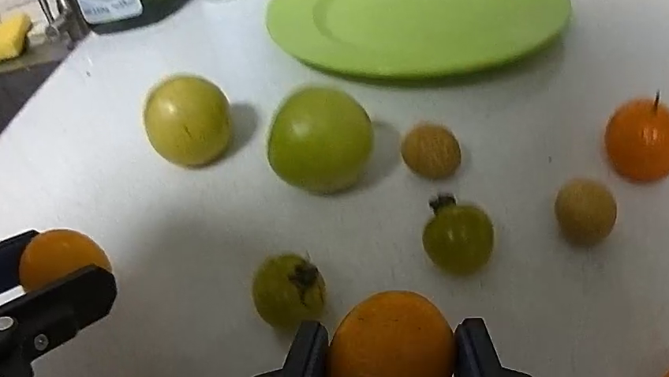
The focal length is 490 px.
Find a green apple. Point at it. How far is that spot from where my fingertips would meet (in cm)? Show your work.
Where the fingertips would meet: pixel (393, 336), depth ≈ 12.9 cm
Green apple: pixel (319, 148), depth ≈ 20.7 cm
Forward = object depth - fingertip depth = 20.7 - 12.9 = 7.8 cm
Right of the fingertips ≈ -3.1 cm
Down from the fingertips ≈ -5.9 cm
Straight-line distance = sqrt(forward^2 + right^2 + down^2) = sqrt(7.8^2 + (-3.1)^2 + (-5.9)^2) = 10.3 cm
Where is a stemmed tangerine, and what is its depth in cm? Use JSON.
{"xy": [644, 141], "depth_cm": 20.3}
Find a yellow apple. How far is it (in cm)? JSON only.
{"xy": [188, 131], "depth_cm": 23.2}
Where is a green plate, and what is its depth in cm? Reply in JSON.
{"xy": [420, 10], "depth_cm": 34.4}
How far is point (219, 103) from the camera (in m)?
0.24
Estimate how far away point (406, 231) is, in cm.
21.7
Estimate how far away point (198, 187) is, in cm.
24.8
